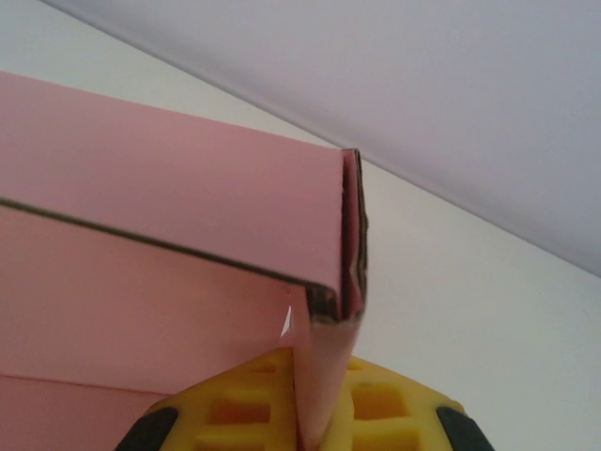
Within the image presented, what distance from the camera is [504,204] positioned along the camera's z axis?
0.508m

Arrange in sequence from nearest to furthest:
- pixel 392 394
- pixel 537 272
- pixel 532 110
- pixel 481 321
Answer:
pixel 392 394 → pixel 481 321 → pixel 532 110 → pixel 537 272

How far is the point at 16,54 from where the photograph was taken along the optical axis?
347mm

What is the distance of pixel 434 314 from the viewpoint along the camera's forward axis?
0.347m

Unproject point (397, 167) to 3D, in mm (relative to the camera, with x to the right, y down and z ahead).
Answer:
(131, -78, 502)

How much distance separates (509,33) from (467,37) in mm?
38

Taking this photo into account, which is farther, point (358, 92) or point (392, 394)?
point (358, 92)

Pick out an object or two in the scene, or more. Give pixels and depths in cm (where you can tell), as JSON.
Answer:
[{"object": "paper box", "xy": [160, 188]}, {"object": "pale back wall", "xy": [423, 94], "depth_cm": 42.7}]

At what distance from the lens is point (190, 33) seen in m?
0.443

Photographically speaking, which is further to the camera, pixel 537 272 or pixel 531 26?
pixel 537 272

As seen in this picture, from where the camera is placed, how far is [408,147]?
48.2cm

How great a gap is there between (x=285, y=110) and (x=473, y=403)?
0.375 metres

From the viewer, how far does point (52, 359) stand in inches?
5.97

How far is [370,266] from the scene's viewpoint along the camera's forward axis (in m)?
0.353

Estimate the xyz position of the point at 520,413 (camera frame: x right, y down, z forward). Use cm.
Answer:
(18.9, 16.4, 31.5)

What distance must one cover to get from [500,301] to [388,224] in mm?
146

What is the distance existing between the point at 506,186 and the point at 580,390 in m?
0.251

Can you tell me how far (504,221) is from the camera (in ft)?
1.723
